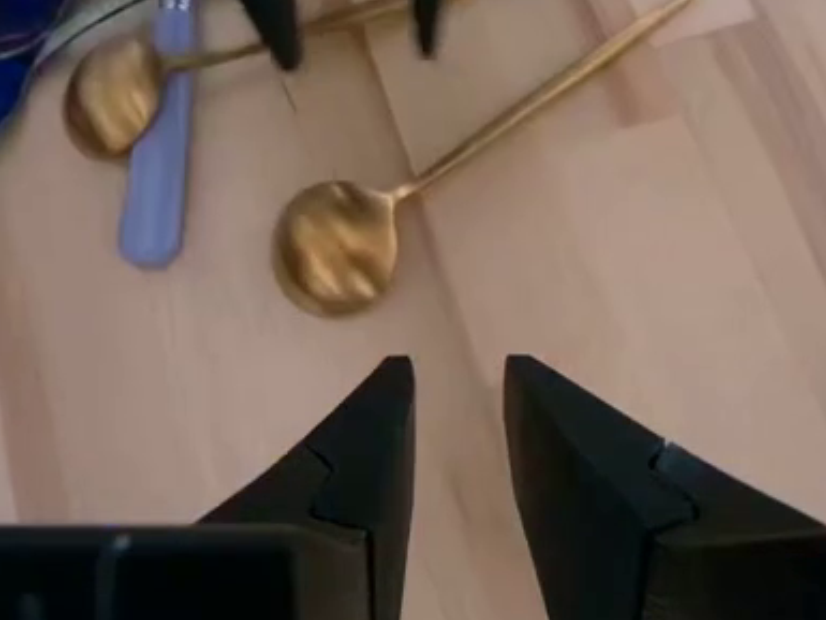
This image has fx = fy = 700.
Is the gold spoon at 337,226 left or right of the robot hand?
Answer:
Relative to the gripper, the gold spoon at 337,226 is on the left.
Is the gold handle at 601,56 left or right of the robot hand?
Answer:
Relative to the gripper, the gold handle at 601,56 is on the right.
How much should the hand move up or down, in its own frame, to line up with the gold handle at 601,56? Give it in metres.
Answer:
The gripper's vertical error to the gold handle at 601,56, expressed in its own frame, is 0.038 metres up.
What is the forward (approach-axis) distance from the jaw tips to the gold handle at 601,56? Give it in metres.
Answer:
In the gripper's forward direction, the gap from the tips to the gold handle at 601,56 measures 0.150 metres.
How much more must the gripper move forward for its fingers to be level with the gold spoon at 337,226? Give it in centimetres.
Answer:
For the fingertips to be even with the gold spoon at 337,226, the arm must advance 10.5 centimetres.
